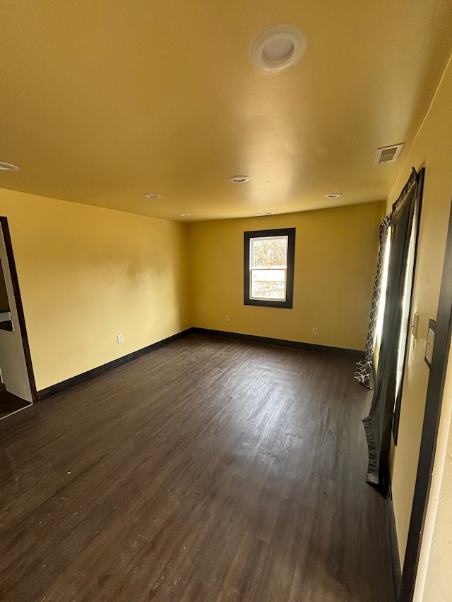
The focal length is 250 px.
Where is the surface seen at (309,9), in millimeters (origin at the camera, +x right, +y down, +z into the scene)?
(251, -875, 737)

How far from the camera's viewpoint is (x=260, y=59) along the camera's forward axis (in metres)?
0.92

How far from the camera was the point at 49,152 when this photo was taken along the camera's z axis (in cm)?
165

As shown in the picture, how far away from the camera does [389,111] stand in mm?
1263

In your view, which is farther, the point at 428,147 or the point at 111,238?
the point at 111,238

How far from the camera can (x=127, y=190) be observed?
262 centimetres

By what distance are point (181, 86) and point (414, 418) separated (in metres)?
1.86

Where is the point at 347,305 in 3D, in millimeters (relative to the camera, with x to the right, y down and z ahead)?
(1940, 68, 3939)

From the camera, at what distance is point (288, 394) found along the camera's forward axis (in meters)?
2.96

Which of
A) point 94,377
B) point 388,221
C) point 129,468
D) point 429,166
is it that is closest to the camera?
point 429,166

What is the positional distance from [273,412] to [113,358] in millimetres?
2538

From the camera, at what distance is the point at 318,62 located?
0.94 metres

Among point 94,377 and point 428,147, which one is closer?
point 428,147

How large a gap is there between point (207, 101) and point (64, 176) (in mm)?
1631

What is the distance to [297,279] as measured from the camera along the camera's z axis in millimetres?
4277

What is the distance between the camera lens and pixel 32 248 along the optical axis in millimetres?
2756

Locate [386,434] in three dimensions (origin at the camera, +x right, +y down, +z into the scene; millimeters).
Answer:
(1131, 940, 1731)

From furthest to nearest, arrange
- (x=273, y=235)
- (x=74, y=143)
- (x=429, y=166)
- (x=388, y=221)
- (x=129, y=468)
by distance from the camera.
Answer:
1. (x=273, y=235)
2. (x=388, y=221)
3. (x=129, y=468)
4. (x=74, y=143)
5. (x=429, y=166)

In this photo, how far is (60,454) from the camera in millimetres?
2096

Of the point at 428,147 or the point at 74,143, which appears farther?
the point at 74,143

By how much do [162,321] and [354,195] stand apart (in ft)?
12.1

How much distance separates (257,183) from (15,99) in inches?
73.1

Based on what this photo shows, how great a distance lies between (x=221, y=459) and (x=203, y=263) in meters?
3.81
